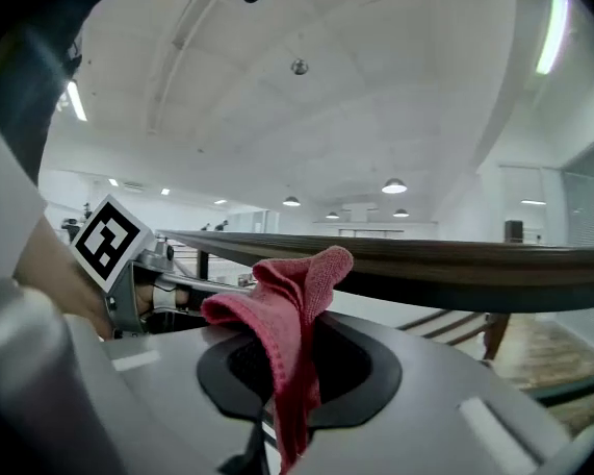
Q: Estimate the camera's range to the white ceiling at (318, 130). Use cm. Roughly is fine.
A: 297 cm.
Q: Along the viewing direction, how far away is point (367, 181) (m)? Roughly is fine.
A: 4.53 m.
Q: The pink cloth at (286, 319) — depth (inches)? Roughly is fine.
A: 3 in.
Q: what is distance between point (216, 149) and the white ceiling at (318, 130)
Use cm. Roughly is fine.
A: 255 cm.
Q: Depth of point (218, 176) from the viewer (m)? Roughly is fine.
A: 4.16 m.
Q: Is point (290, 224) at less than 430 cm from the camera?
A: No.
